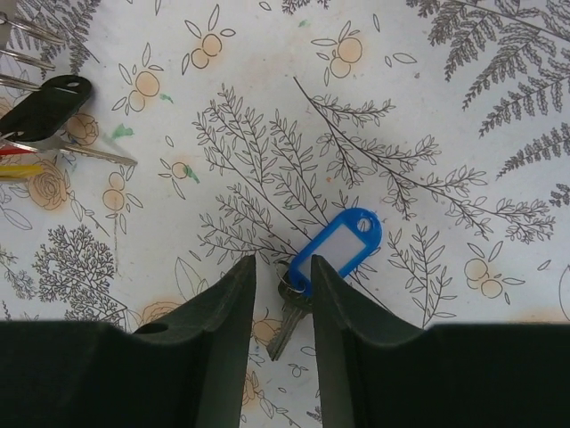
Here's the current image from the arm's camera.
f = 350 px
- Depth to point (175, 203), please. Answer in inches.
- That's 6.8 inches.
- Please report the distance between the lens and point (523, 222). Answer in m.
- It's about 0.139 meters away.
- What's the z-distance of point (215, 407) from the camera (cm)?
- It's roughly 6.9 centimeters from the lens.
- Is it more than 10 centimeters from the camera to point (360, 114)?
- yes
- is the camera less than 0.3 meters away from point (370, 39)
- yes
